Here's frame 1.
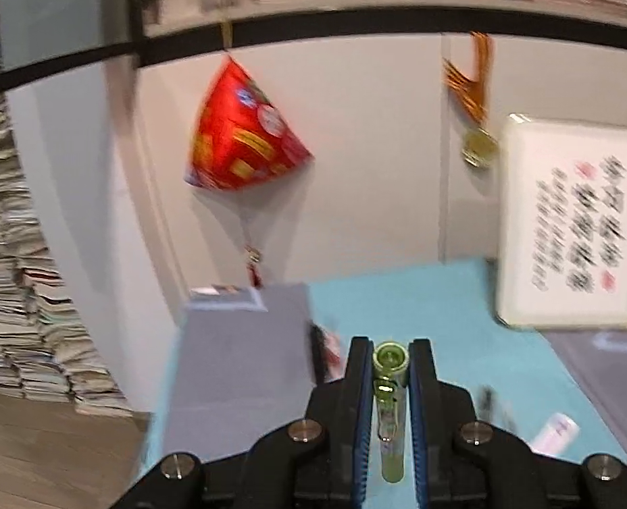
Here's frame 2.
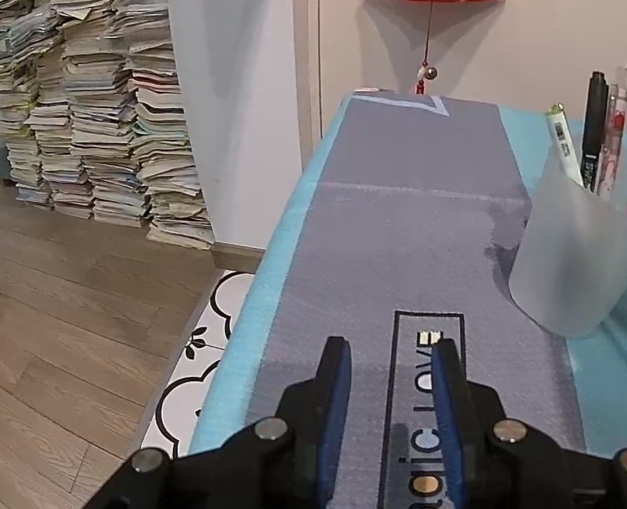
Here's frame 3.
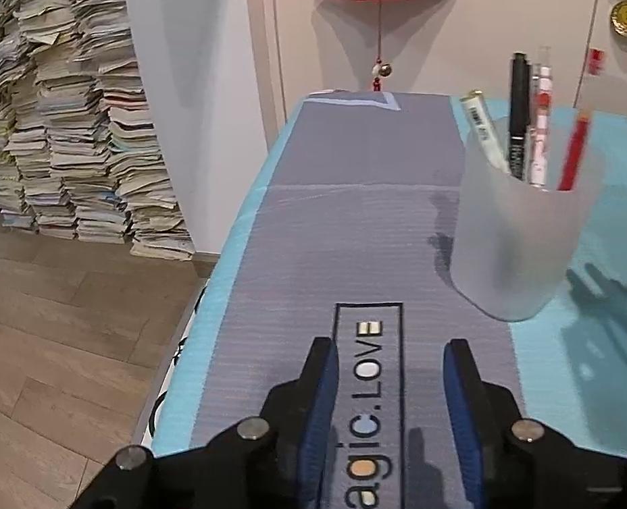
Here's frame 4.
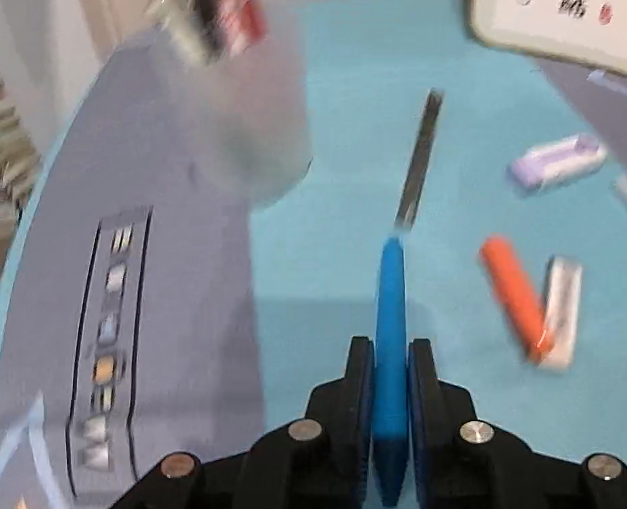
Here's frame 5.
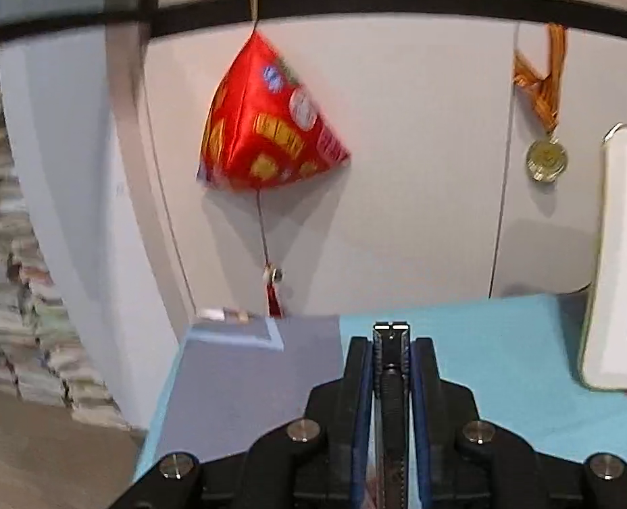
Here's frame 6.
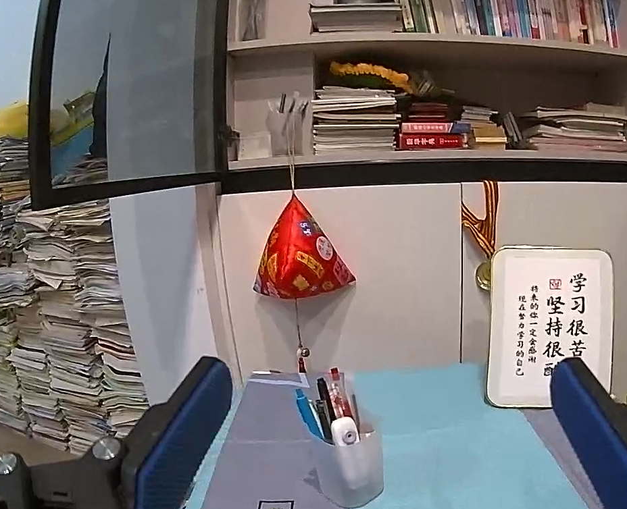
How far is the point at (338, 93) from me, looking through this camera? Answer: 89.6 cm
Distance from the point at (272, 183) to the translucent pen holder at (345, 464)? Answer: 63.1 cm
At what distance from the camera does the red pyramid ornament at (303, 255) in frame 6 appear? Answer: 75.1 cm
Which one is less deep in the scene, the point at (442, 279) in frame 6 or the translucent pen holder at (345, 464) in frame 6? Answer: The translucent pen holder at (345, 464) in frame 6
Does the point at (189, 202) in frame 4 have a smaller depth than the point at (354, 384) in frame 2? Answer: No
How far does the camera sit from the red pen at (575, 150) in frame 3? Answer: 17.1 cm
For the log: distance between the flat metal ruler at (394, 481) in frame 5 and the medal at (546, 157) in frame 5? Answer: 55.8 cm
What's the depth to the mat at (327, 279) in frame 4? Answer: 20.2 cm
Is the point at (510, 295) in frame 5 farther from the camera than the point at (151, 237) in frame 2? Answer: No
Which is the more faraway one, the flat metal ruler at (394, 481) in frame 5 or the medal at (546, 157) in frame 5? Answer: The medal
